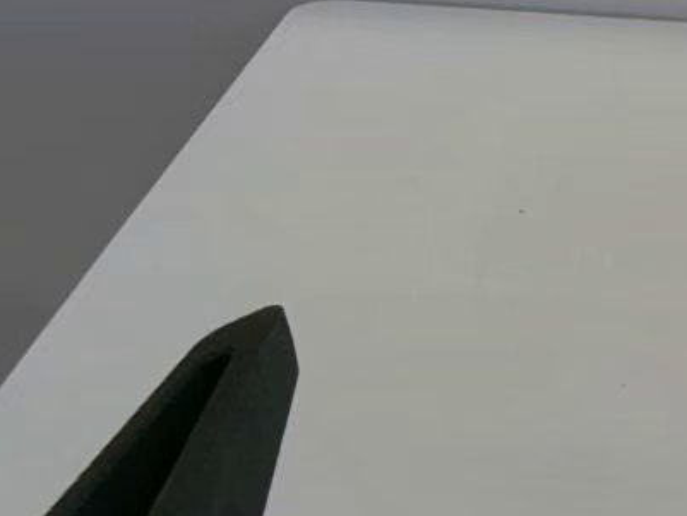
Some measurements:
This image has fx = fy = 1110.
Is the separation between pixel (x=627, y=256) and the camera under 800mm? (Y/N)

Y

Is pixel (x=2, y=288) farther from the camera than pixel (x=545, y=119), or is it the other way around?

pixel (x=2, y=288)

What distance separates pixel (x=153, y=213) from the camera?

546mm

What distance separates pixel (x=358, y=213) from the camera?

532mm

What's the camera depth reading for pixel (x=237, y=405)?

107mm

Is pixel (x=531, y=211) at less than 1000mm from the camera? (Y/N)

Y

